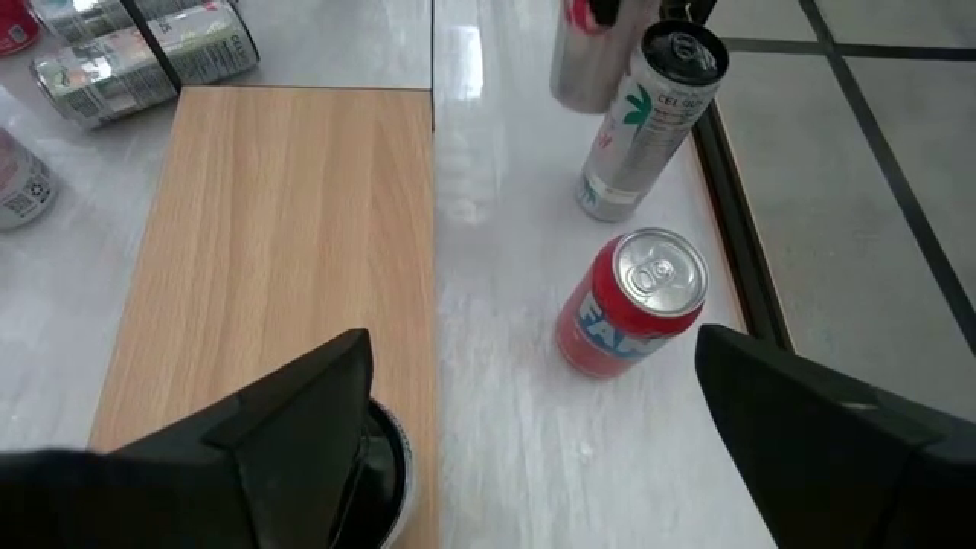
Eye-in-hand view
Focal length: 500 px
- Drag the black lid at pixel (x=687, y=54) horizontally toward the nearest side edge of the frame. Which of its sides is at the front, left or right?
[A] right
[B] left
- [A]
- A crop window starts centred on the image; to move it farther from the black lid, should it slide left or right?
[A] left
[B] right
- [A]
